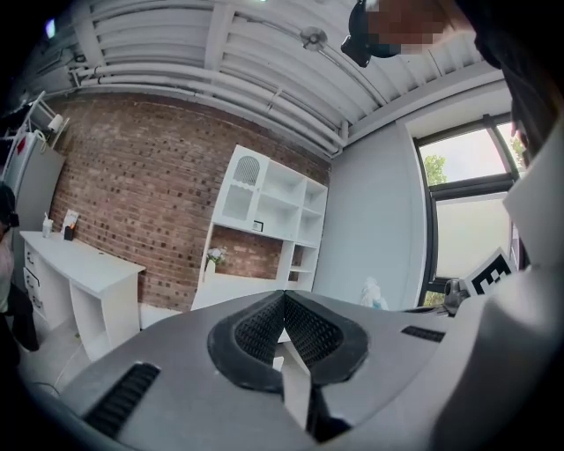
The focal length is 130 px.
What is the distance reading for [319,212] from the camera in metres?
1.39

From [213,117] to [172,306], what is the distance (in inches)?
77.07

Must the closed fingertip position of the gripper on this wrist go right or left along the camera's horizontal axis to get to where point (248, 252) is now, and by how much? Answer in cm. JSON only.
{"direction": "left", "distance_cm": 34.5}

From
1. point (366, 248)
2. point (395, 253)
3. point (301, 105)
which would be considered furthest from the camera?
point (301, 105)

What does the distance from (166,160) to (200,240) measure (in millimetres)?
827

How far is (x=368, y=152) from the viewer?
4.303ft

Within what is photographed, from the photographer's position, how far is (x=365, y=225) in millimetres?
1220

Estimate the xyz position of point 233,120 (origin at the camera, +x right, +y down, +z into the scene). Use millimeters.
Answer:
(-554, -1194, 1242)

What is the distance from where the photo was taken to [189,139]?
1.03m

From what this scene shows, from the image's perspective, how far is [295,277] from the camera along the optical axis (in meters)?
1.44

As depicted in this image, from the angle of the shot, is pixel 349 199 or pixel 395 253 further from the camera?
pixel 349 199

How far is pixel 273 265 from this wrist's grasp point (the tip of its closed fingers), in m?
1.33

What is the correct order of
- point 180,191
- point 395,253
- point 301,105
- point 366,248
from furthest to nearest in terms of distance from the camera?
point 301,105
point 366,248
point 180,191
point 395,253

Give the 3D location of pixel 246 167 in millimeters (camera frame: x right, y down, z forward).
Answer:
(-290, -455, 1000)

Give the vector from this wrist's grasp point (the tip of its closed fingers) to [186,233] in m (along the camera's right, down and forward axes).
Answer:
(-0.849, 0.031, 0.906)

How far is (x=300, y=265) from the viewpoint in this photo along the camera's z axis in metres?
1.43

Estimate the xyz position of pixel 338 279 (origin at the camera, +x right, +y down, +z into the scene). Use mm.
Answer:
(620, 611, 1337)

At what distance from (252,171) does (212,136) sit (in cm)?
68.1

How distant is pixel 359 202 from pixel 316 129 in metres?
1.05

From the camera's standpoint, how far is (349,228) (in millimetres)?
1385

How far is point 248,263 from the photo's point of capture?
1.26 m

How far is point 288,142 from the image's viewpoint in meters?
1.56

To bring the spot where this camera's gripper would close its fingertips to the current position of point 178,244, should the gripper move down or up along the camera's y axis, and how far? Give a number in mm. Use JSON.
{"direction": "down", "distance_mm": 122}

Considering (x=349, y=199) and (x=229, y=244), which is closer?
(x=229, y=244)

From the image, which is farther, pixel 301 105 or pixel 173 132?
pixel 301 105

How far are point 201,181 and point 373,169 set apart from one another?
69.64 inches

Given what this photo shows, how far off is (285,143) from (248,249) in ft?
4.50
